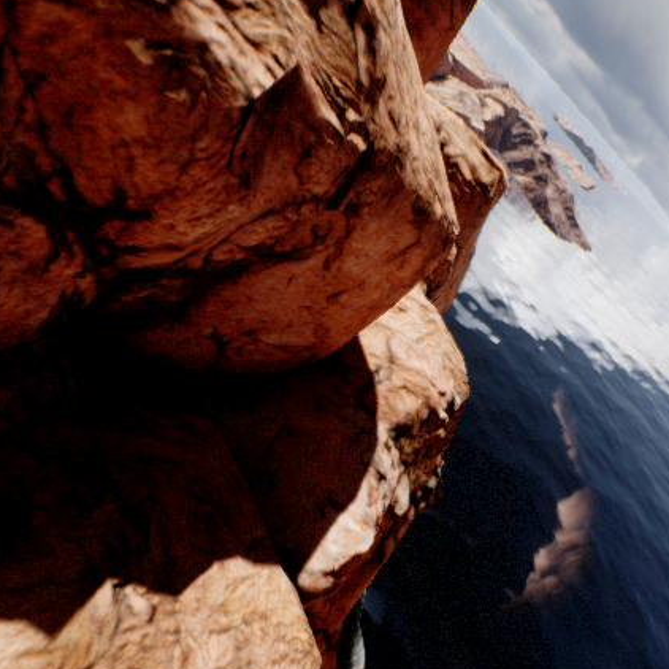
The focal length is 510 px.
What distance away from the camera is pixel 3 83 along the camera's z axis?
8.01 m

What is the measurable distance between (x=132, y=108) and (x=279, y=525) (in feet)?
44.3

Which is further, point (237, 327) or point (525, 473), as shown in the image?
point (525, 473)

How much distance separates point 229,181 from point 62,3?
3468 millimetres

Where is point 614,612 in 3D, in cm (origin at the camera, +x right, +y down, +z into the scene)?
(2883, 2865, 4733)

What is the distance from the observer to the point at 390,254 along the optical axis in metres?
16.7

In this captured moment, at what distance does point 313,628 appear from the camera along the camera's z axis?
66.7 feet

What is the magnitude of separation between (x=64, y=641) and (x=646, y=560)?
69206 millimetres

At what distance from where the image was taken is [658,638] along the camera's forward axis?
1937 inches

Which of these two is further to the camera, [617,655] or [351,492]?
[617,655]

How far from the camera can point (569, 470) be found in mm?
59423

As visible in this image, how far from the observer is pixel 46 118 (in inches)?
328

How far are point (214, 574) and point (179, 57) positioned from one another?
1083cm

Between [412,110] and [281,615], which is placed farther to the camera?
[412,110]

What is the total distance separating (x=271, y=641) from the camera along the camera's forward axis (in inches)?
515

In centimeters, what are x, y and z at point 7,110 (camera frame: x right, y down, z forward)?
(-466, -316, 811)

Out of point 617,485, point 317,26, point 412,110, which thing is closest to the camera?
point 317,26

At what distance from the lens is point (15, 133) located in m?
8.18

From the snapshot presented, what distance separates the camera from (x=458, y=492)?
44.5 m

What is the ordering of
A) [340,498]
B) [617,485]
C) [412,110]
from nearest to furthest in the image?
[412,110], [340,498], [617,485]

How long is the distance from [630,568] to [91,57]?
222 feet

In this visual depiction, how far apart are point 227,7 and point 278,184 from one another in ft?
9.80

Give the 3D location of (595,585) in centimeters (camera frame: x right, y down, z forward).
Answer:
(2711, 2611, 4819)
